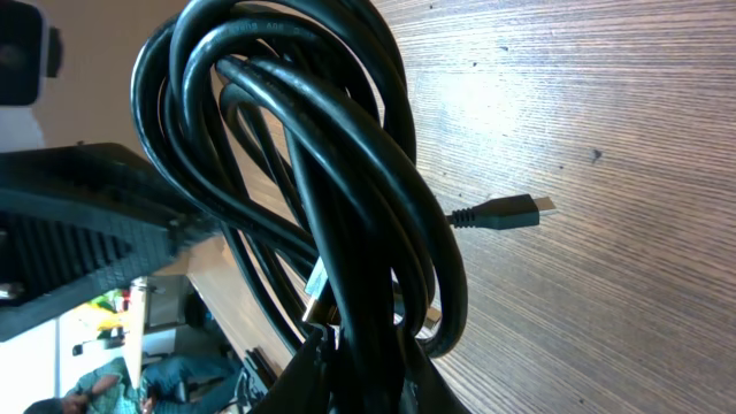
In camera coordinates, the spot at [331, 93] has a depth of 7.3 centimeters.
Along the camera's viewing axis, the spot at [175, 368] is 204.3 centimeters out.
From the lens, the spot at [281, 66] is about 7.6 centimeters away.
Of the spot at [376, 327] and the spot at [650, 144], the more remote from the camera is the spot at [650, 144].
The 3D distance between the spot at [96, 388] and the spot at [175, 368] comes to 44.5 centimeters.
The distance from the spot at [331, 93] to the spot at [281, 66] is 1.3 centimeters.
